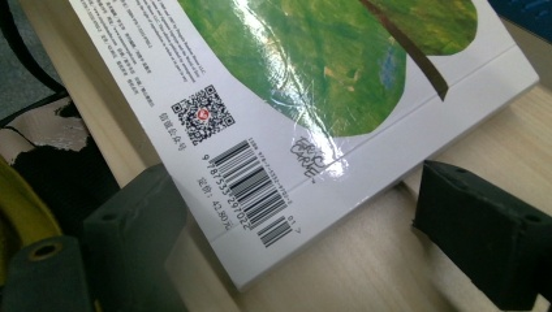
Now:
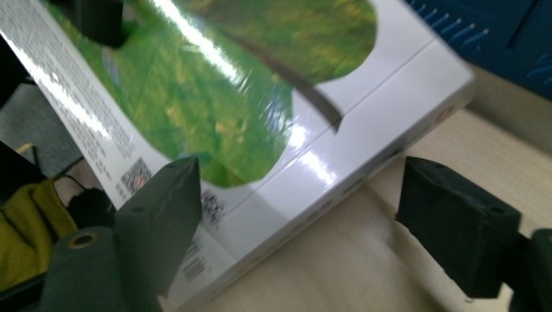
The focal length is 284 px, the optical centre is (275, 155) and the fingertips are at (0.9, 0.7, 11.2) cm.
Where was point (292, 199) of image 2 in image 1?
[397, 159]
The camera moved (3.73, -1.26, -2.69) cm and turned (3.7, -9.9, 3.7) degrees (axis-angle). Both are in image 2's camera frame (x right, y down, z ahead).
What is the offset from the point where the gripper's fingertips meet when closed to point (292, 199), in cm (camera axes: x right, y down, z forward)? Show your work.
In image 1: (397, 159)
Lens distortion: small
Without the rotation = (397, 159) rotated by (-3.7, 9.9, -3.7) degrees = (461, 168)
Parallax in x = 461 - 292 = 169 px
Pixels from centre = 461 - 275 = 186 px
Depth = (focal length * move right - pixels from centre * move ahead) / parallax = (284 * 3.73 - 186 * (-2.69)) / 169 = (1059.32 - (-500.34)) / 169 = 1559.66 / 169 = 9.2 cm
Right of the camera = (x - centre x) * depth / focal length = (292 - 275) * 9.2 / 284 = 0.6 cm
Down from the camera = (y - centre y) * depth / focal length = (199 - 155) * 9.2 / 284 = 1.4 cm
Offset = (right, down, depth) - fingertips = (0.6, 1.4, 9.2) - (0.9, 0.7, 11.2) = (-0.3, 0.7, -2.0) cm
Between the fingers? yes
